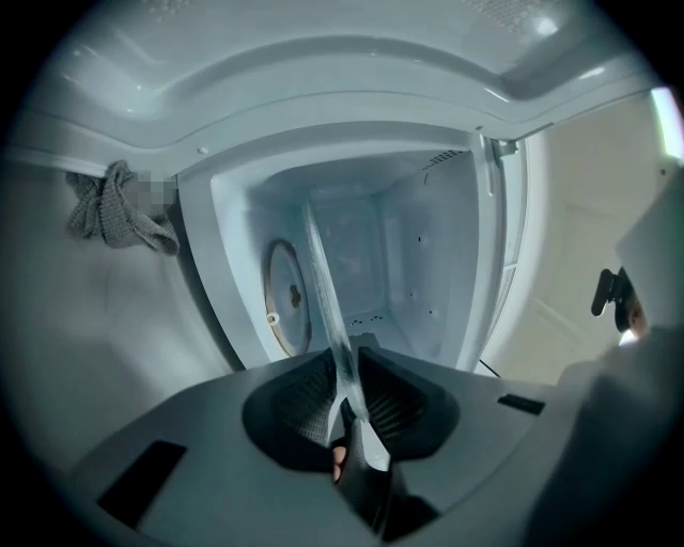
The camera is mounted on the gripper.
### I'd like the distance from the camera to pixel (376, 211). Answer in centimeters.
The depth is 31.3 cm.

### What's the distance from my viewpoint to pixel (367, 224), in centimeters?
The camera is 32.3 cm from pixel (367, 224).

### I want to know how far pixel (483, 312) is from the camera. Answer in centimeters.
The depth is 11.6 cm.

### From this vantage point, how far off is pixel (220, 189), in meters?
0.083 m, roughly.

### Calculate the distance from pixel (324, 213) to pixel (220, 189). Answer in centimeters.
Around 24.0 cm, point to point.

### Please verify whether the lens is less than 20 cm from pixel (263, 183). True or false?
True

